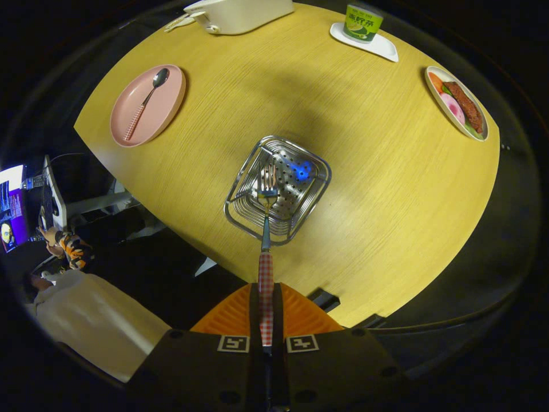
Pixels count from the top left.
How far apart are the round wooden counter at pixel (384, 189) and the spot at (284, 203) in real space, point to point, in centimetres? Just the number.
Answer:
15.1
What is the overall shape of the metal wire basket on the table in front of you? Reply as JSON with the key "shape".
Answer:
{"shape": "square with rounded corners"}
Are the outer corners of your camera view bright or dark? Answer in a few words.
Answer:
Dark, nearly black.
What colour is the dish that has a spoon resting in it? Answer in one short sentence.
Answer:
The dish with the spoon is pink.
